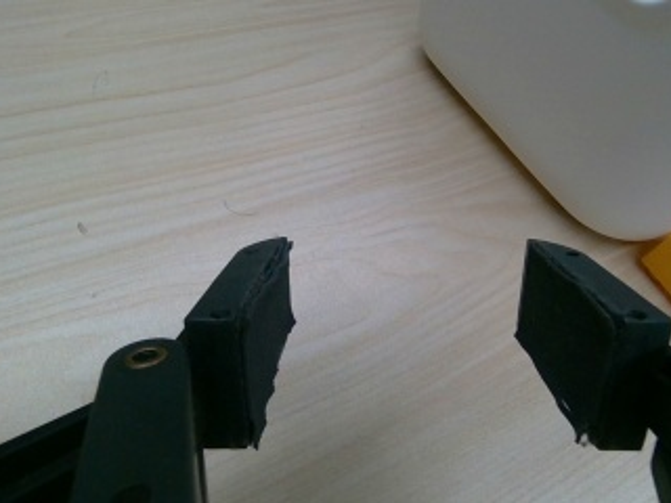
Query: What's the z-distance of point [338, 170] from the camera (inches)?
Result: approx. 7.7 in
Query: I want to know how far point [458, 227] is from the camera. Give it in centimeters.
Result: approx. 18.6 cm
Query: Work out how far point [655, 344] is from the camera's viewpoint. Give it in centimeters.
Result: approx. 6.8 cm
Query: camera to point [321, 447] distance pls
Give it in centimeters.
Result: approx. 13.7 cm
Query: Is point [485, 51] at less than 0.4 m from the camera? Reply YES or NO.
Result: YES
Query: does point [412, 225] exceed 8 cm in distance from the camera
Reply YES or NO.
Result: YES
